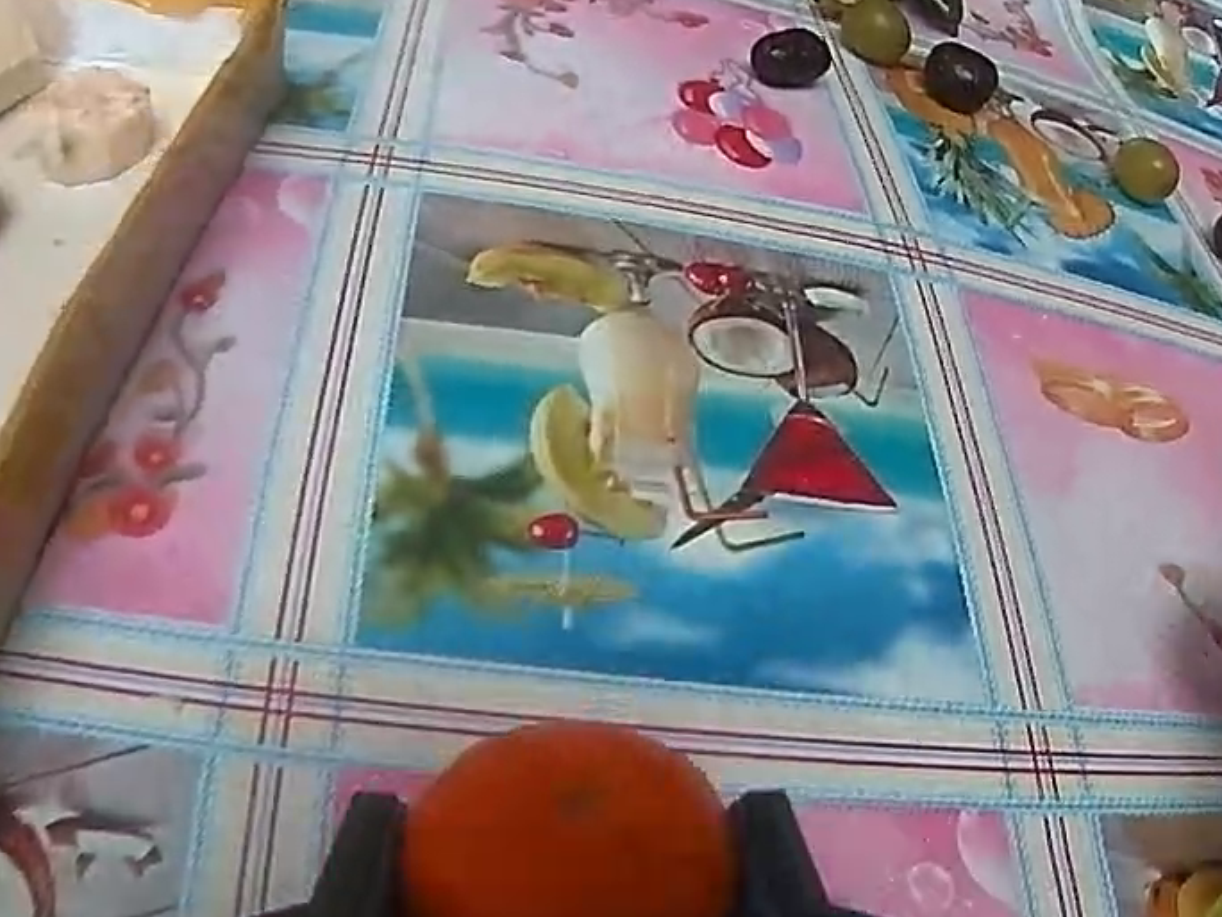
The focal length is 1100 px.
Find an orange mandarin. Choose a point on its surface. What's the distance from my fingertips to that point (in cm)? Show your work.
Where the fingertips would meet: pixel (560, 826), depth ~ 13.1 cm
Orange mandarin: pixel (569, 874), depth ~ 9.8 cm
Ahead = object depth - fingertip depth = 9.8 - 13.1 = -3.3 cm
Right of the fingertips ~ 0.1 cm
Down from the fingertips ~ -0.4 cm
Total distance = sqrt(ahead**2 + right**2 + down**2) = sqrt((-3.3)**2 + 0.1**2 + (-0.4)**2) = 3.3 cm
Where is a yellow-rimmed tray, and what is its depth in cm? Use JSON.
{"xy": [81, 365], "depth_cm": 17.1}
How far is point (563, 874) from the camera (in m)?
0.098
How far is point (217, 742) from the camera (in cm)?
16.9
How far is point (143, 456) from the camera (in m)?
0.198
